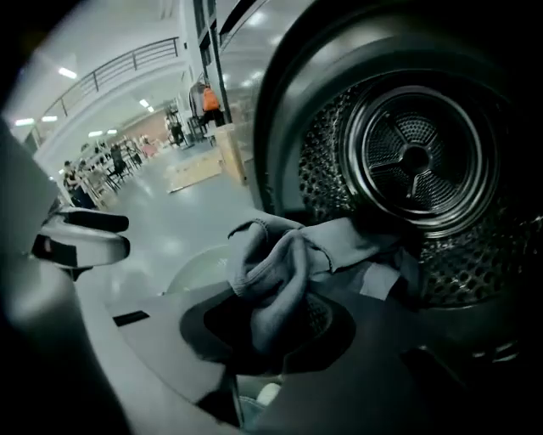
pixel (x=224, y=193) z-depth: 1063 mm.
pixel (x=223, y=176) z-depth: 1280 mm.
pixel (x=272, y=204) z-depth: 253 mm.
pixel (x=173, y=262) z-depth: 639 mm.
